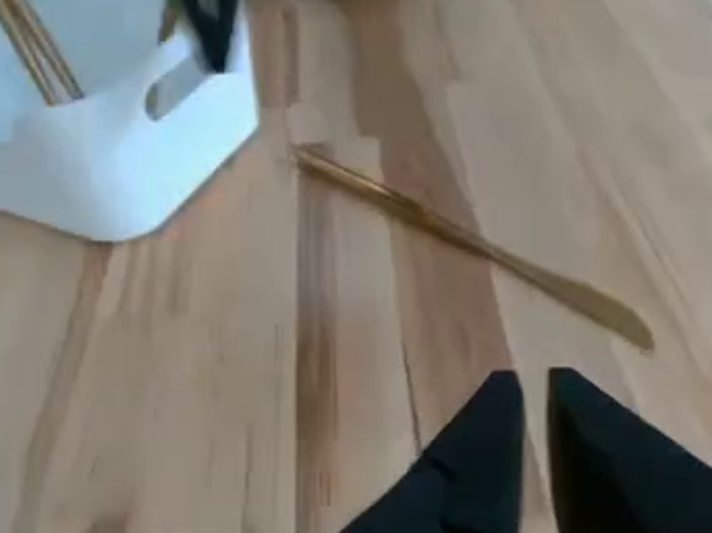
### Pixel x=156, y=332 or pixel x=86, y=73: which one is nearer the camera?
Going with pixel x=156, y=332.

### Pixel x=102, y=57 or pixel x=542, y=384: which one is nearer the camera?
Going with pixel x=542, y=384.

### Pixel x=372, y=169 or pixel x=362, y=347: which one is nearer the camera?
Going with pixel x=362, y=347.

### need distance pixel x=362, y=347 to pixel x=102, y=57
Best guess: 9.4 inches.

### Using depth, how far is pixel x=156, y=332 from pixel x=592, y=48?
Around 12.8 inches, point to point.

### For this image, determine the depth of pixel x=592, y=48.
Approximately 17.1 inches.

